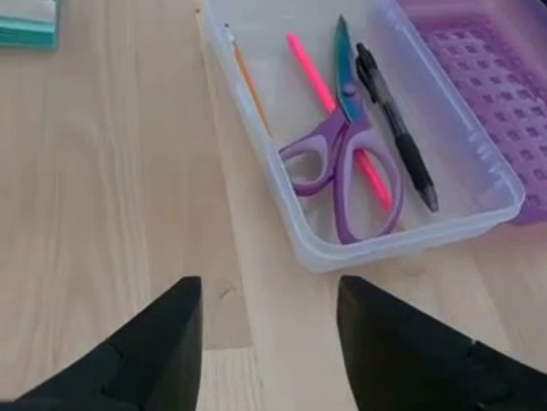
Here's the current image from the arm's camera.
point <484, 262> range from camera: 31 centimetres
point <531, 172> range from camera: 36 centimetres
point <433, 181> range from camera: 33 centimetres
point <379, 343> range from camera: 9 centimetres
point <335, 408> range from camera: 25 centimetres
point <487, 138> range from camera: 31 centimetres
